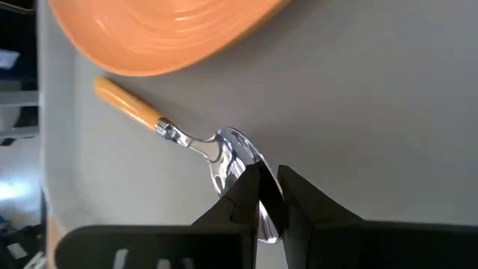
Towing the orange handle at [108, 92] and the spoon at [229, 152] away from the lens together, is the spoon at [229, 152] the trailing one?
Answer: yes
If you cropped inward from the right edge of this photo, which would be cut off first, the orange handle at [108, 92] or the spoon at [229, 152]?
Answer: the spoon
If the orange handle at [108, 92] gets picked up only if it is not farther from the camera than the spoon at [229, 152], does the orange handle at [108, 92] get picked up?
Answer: no
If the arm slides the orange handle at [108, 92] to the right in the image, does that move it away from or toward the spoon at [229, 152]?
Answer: toward
